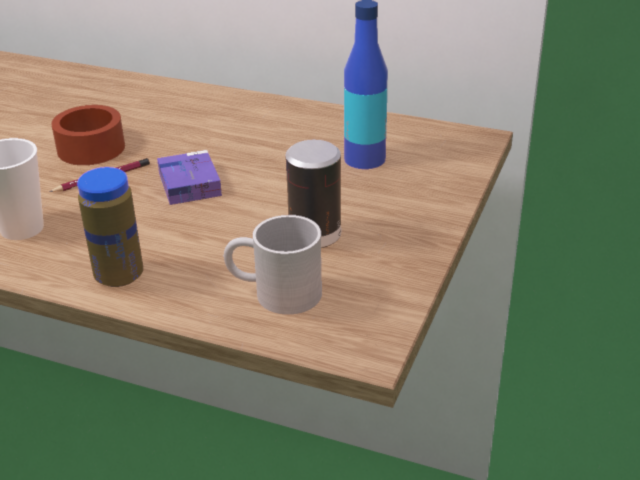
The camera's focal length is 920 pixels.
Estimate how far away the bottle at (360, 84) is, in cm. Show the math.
Actual size ≈ 5.8 cm
Edge pixels: (344, 84), (387, 84)
Size in the image = 387 − 344 = 43 px
Depth = focal length × actual size / size in the image = 920 × 5.8 / 43 = 124.1 cm
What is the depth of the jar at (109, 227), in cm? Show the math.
Actual size ≈ 14.0 cm
Edge pixels: (100, 168), (119, 286)
Size in the image = √((119 − 100)² + (286 − 168)²) = 120 px
Depth = focal length × actual size / size in the image = 920 × 14.0 / 120 = 107.3 cm
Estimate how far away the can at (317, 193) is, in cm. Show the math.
Actual size ≈ 6.4 cm
Edge pixels: (287, 193), (340, 193)
Size in the image = 340 − 287 = 53 px
Depth = focal length × actual size / size in the image = 920 × 6.4 / 53 = 111.1 cm
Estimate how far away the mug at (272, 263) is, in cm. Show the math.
Actual size ≈ 10.7 cm
Edge pixels: (271, 218), (274, 312)
Size in the image = √((274 − 271)² + (312 − 218)²) = 94 px
Depth = focal length × actual size / size in the image = 920 × 10.7 / 94 = 104.7 cm
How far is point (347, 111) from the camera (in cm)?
126.5
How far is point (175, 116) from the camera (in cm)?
144.8
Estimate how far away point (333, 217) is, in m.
1.122
